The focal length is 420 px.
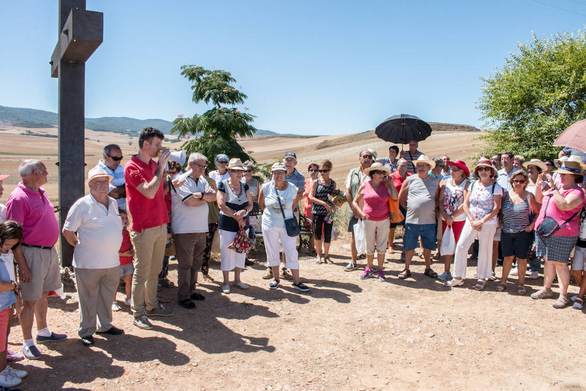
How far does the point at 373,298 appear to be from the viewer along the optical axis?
19.7 ft

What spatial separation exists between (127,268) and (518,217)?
550 centimetres

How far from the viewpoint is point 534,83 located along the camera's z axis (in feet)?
36.7

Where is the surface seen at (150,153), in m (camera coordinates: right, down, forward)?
(-1.53, -0.45, 4.53)

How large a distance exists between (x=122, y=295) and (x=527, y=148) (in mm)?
10209

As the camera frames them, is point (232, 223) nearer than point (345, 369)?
No

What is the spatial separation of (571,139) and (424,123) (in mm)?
2990

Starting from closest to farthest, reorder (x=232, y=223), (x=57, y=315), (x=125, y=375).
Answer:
(x=125, y=375) → (x=57, y=315) → (x=232, y=223)

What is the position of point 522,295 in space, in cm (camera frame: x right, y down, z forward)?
(331, 144, 609)

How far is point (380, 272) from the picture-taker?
684 cm

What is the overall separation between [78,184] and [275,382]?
411cm

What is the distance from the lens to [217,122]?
371 inches

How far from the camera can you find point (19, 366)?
151 inches

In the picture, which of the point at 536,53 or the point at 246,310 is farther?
the point at 536,53

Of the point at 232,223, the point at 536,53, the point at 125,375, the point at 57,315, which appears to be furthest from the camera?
the point at 536,53

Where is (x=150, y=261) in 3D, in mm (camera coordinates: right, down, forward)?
(-1599, 739, 4727)

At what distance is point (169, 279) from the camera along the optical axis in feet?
21.5

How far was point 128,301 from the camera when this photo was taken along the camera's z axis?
17.9 ft

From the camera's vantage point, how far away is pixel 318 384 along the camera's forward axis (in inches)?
149

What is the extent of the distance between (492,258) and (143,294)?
542cm

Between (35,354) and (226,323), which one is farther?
(226,323)

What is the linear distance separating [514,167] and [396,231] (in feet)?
12.0

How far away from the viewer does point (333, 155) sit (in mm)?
44562
